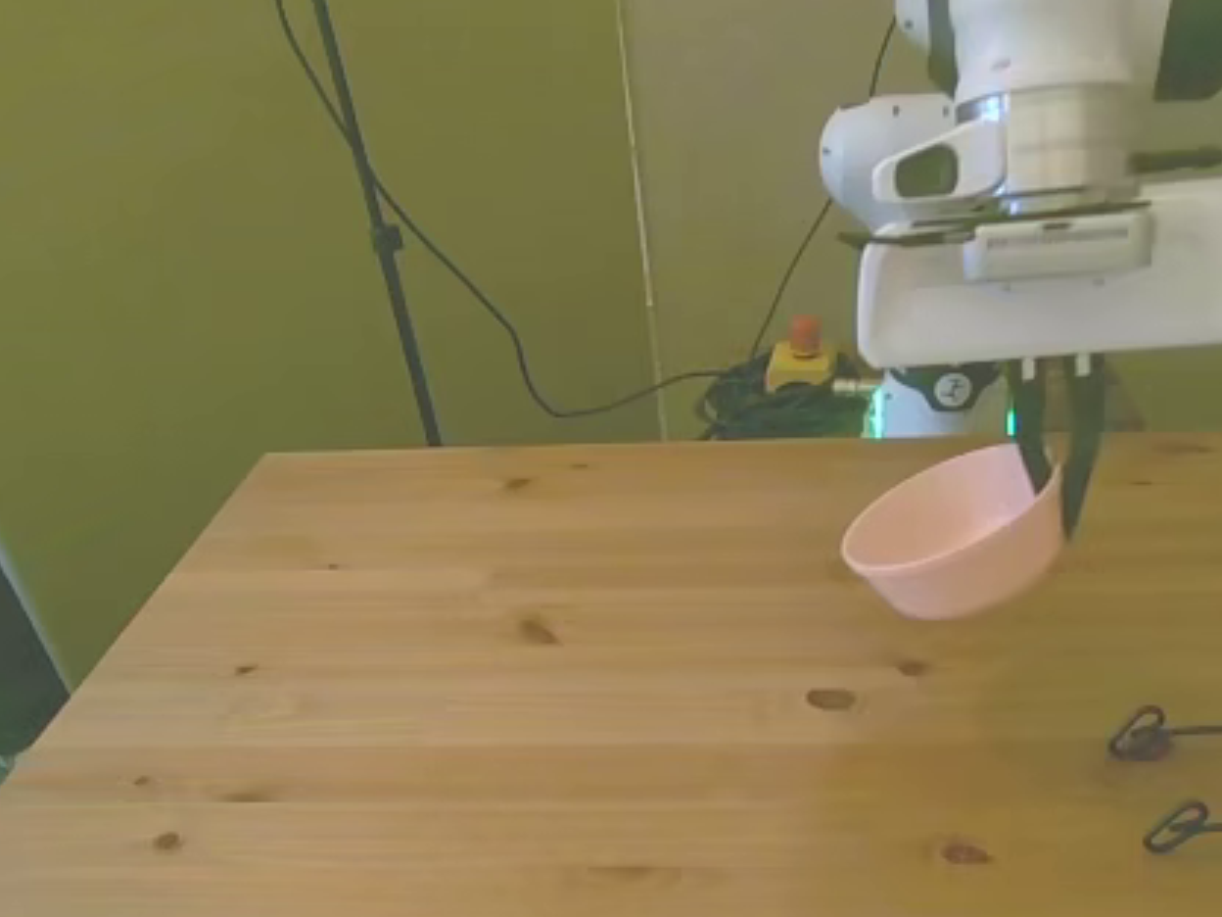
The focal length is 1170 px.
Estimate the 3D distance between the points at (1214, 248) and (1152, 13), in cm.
13.5
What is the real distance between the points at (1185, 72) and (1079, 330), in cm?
15.9
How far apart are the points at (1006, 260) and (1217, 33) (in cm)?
16.4
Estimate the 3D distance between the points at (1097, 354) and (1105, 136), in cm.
10.6
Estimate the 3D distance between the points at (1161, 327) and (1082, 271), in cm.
4.8
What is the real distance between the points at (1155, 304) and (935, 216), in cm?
11.7
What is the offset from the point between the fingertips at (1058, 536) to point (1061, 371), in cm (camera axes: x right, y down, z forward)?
-0.6, -8.4, -3.1
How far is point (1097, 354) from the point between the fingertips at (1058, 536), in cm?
10.0
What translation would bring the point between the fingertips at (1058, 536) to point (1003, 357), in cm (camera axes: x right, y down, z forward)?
-3.6, -9.2, -3.3
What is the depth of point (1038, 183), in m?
0.546
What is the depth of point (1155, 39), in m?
0.605
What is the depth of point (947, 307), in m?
0.592
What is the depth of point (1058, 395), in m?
0.599
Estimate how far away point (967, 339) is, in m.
0.594
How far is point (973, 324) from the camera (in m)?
0.592
